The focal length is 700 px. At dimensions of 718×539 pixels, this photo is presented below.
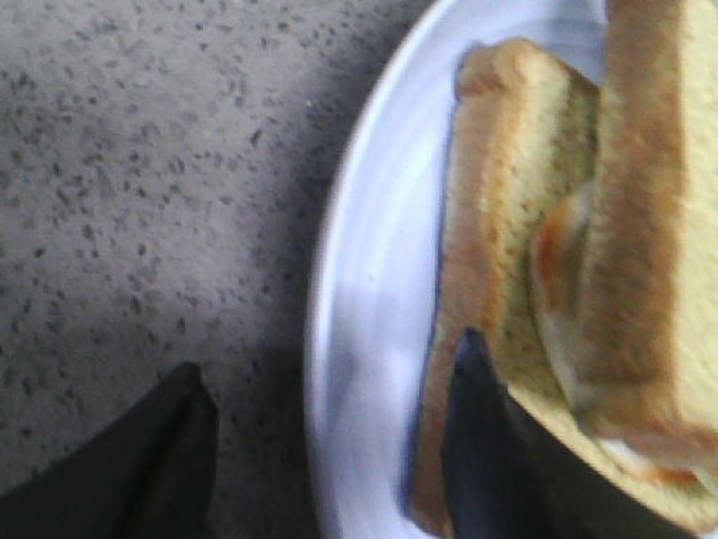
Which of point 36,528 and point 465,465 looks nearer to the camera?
point 36,528

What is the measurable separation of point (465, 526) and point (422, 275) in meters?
0.076

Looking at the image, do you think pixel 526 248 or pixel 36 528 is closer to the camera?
pixel 36 528

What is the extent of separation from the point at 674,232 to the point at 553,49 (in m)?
0.076

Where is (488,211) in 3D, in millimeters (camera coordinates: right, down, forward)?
(31, -14, 167)

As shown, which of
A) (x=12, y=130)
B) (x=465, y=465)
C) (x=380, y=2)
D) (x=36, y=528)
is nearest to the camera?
(x=36, y=528)

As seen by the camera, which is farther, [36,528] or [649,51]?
[649,51]

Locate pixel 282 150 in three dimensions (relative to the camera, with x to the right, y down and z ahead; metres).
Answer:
(-0.018, -0.029, 0.166)

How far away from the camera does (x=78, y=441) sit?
137 millimetres

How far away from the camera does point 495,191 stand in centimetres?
16.8

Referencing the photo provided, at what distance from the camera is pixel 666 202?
14.0 cm

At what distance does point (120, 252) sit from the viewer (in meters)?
0.144

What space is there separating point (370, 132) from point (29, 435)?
0.289 feet

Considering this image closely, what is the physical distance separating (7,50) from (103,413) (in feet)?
0.241

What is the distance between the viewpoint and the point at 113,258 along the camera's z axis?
0.143 m

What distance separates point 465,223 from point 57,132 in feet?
0.305

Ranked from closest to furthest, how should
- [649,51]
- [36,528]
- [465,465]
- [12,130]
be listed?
1. [36,528]
2. [465,465]
3. [12,130]
4. [649,51]

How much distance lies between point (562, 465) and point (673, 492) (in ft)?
0.413

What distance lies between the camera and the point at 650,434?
0.420 feet

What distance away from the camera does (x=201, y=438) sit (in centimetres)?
11.1

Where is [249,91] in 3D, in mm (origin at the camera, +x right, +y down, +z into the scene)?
(-26, -42, 163)

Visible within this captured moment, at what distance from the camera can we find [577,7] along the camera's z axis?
0.190 metres

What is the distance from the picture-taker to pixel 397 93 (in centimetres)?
14.9
